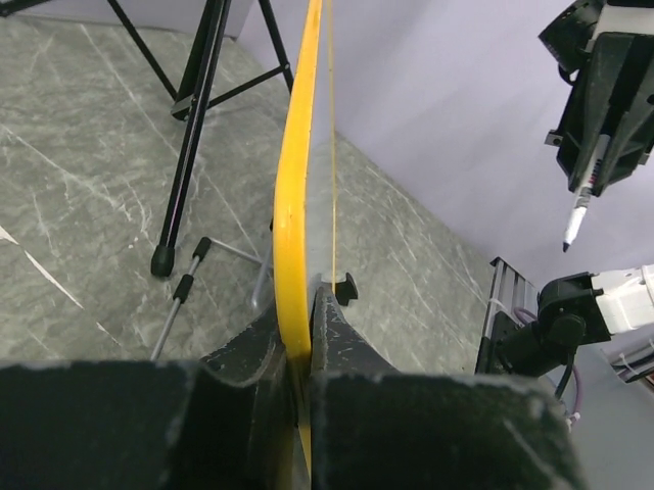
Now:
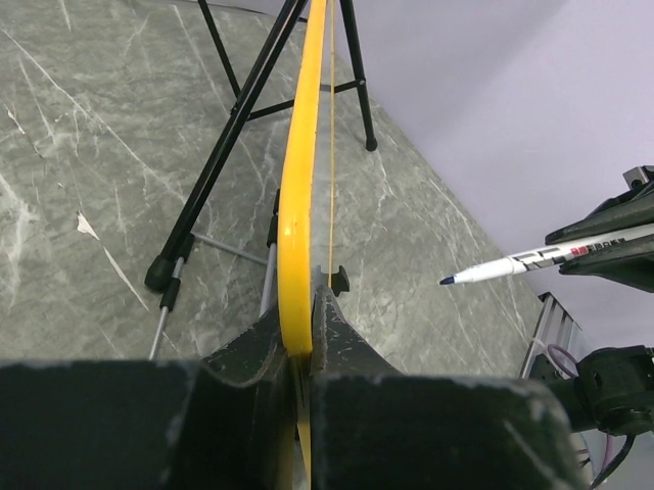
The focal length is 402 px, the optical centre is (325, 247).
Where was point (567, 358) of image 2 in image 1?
[526, 315]
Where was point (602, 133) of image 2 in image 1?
[513, 97]
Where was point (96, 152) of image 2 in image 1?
[7, 162]
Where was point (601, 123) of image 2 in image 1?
[510, 88]
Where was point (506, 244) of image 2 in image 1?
[449, 217]
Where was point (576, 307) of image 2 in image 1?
[526, 266]
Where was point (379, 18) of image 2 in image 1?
[293, 24]
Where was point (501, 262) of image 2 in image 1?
moved
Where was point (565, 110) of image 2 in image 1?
[477, 82]
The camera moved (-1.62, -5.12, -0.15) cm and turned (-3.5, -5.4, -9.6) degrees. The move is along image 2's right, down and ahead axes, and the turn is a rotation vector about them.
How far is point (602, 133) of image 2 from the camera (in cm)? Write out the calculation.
Match in image 1: (513, 97)
Lens distortion: small
With the camera's turn undone = (513, 97) rotated by (3.5, 5.4, 9.6) degrees = (593, 99)
Shift in y = 99 - 133 = -34 px
Pixels from centre = 99 - 247 = -148 px
Depth = (focal length · move down - pixels from centre · move ahead) / shift = (402 · (-5.12) - (-148) · (-0.15)) / (-34) = (-2058.24 - 22.2) / (-34) = -2080.44 / (-34) = 61.2 cm
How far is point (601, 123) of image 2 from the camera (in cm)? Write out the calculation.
Match in image 1: (510, 88)
Lens distortion: small
With the camera's turn undone = (510, 88) rotated by (3.5, 5.4, 9.6) degrees = (592, 89)
Shift in y = 89 - 123 = -34 px
Pixels from centre = 89 - 247 = -158 px
Depth = (focal length · move down - pixels from centre · move ahead) / shift = (402 · (-5.12) - (-158) · (-0.15)) / (-34) = (-2058.24 - 23.7) / (-34) = -2081.94 / (-34) = 61.2 cm
